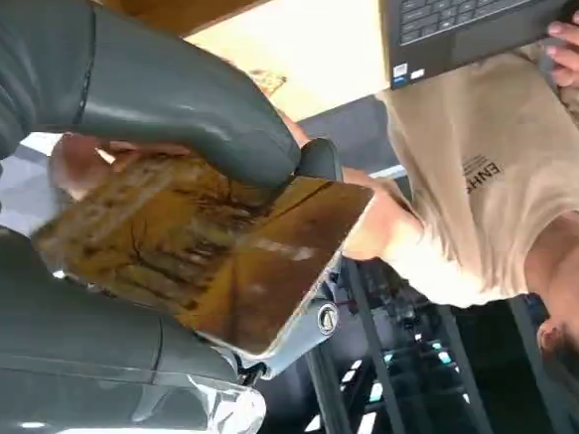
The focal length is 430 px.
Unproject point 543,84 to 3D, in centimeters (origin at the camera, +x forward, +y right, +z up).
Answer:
(70.2, 42.0, 21.8)

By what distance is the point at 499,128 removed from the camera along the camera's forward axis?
2.263 feet

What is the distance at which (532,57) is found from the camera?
73.0cm

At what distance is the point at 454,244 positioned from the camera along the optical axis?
2.201 feet

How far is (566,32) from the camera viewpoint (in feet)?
1.672

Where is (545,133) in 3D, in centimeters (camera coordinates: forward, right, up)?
(66.9, 40.4, 13.1)

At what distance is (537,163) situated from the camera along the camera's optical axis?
0.654 metres

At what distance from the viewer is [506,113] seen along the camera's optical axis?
69.4 cm

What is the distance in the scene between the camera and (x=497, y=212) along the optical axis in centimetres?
66.2

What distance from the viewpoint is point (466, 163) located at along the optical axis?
2.274 ft

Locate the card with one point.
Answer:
(211, 254)
